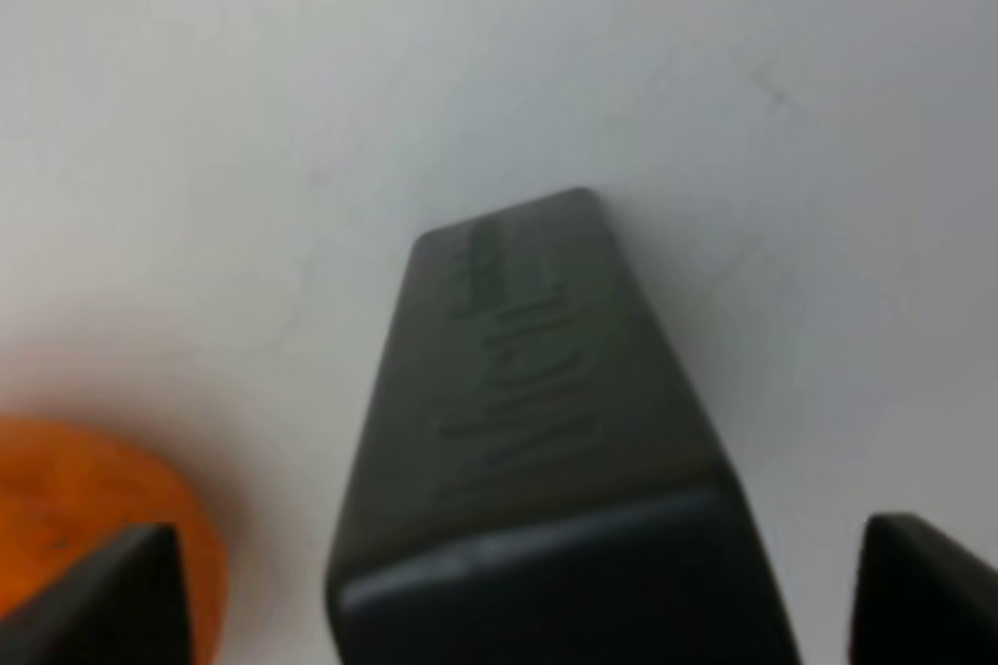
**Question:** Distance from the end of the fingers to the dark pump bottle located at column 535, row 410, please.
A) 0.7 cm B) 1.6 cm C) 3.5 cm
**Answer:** C)

